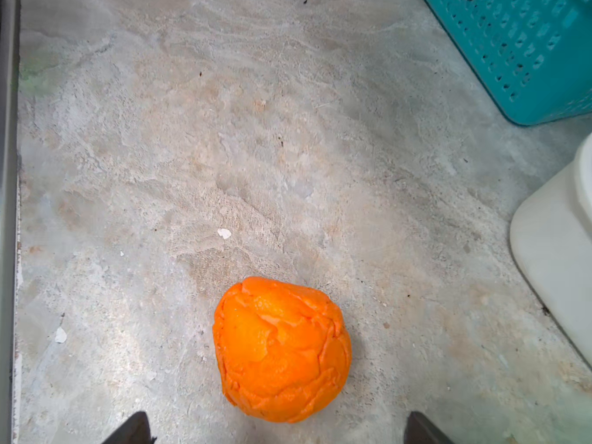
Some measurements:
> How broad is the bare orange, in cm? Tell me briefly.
I'd estimate 6.2 cm.
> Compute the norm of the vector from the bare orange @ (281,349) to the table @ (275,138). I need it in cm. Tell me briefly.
approx 16.9 cm
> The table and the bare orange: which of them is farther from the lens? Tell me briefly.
The table is the farther one.
